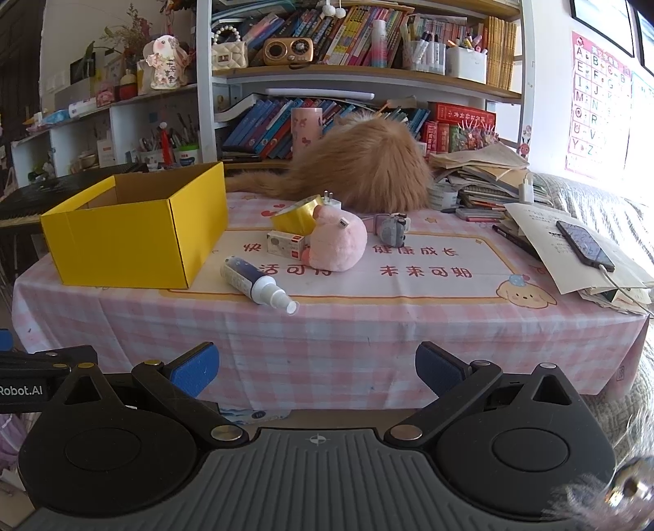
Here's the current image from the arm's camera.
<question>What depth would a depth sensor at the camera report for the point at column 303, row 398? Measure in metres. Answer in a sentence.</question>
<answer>From where the picture was taken, the point at column 303, row 398 is about 0.395 metres away.</answer>
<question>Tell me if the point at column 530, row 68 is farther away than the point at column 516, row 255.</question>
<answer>yes</answer>
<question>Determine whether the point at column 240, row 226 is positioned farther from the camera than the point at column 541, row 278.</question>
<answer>yes</answer>
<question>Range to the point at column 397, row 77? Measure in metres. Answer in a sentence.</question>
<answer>Seen from the camera, the point at column 397, row 77 lies at a depth of 0.698 metres.</answer>
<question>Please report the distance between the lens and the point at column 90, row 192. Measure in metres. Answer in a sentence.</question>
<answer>The depth of the point at column 90, row 192 is 0.407 metres.</answer>
